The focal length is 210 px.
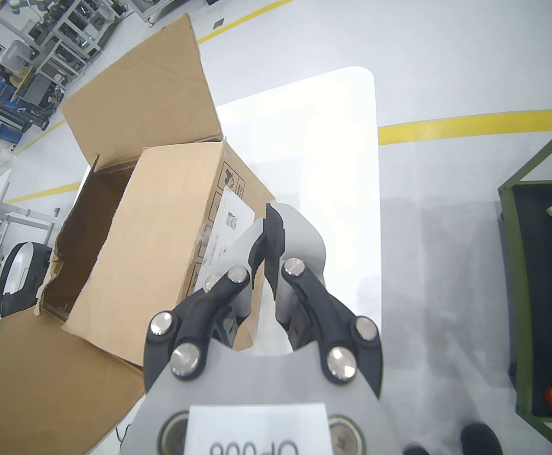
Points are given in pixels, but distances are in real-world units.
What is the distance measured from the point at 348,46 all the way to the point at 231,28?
1219mm

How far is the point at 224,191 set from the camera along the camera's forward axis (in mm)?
226

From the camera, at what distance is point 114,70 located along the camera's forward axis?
24.2cm

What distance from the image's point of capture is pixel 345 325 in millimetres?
68

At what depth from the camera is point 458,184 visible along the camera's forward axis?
2.430 feet

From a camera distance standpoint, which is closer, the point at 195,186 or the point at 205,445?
the point at 205,445

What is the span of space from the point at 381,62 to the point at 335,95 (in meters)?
1.015

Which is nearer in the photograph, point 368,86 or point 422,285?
point 368,86

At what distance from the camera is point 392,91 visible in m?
0.954

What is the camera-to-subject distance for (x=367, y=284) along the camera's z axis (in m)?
0.268

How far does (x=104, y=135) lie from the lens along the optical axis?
314 mm

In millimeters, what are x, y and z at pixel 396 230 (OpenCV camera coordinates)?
(512, 37, 798)

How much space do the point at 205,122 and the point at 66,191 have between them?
10.167 ft

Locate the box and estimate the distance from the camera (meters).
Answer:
(147, 241), 0.211 meters

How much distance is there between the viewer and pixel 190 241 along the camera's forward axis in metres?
0.194

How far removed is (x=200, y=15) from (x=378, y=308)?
3.149m

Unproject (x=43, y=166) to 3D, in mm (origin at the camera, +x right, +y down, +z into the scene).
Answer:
(-3526, -885, 3052)

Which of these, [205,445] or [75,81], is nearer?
[205,445]
